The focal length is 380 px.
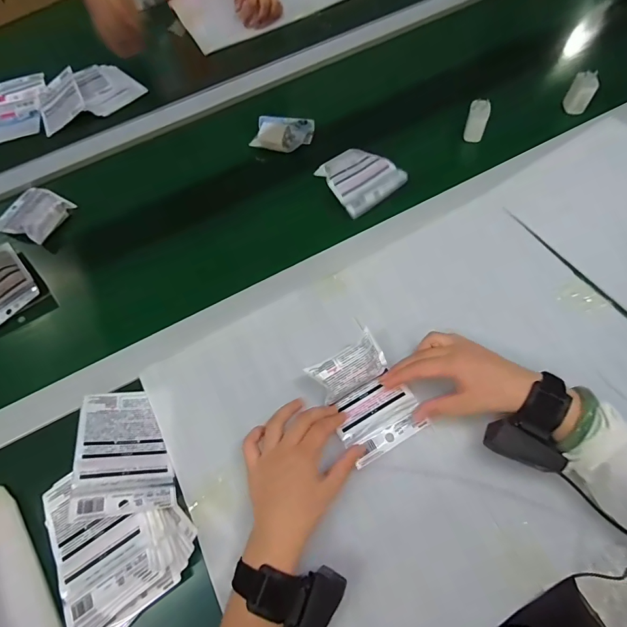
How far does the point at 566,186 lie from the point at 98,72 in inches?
37.09

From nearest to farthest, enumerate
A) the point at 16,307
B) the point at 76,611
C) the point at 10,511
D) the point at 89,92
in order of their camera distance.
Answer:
1. the point at 76,611
2. the point at 10,511
3. the point at 16,307
4. the point at 89,92

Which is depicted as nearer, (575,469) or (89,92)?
(575,469)

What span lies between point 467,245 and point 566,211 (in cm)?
35.9

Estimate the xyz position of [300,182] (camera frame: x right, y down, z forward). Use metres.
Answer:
(-0.021, -0.212, 0.621)

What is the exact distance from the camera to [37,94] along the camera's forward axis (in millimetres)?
787

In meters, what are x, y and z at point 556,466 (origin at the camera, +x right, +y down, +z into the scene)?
(0.236, 0.149, 0.372)

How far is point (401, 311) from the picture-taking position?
0.499 m

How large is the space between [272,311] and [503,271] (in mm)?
312

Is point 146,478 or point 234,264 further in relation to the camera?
point 234,264

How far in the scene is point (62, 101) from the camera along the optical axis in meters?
0.742

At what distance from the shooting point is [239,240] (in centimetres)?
59.7

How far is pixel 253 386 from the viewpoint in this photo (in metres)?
0.467

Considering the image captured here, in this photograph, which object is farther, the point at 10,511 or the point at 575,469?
the point at 10,511

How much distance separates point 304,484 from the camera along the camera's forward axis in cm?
36.5

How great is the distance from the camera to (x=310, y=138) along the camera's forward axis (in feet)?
2.207

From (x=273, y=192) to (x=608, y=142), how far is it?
55.4 cm

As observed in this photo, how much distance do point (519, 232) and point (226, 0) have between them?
802 millimetres

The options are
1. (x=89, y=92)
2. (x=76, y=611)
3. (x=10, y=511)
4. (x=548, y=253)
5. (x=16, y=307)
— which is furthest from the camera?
(x=89, y=92)

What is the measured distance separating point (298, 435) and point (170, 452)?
0.158 metres

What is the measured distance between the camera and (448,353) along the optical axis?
1.370 feet

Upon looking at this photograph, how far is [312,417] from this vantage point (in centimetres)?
41.5

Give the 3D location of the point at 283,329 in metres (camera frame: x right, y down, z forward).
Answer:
(-0.039, 0.021, 0.492)
